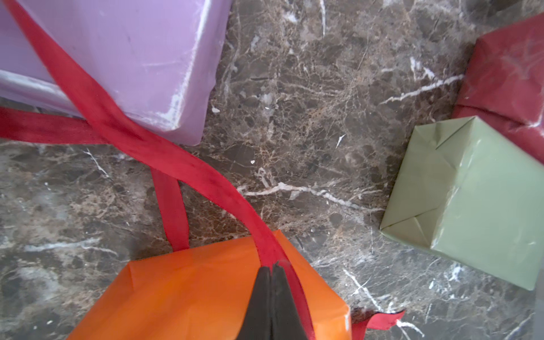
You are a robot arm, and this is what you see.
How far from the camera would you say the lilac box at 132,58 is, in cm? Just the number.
9.2
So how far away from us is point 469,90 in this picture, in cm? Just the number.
23.8
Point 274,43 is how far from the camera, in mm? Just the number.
188
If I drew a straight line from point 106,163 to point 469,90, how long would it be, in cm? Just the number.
40.3
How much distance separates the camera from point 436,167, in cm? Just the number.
19.6
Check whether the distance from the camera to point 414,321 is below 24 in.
yes
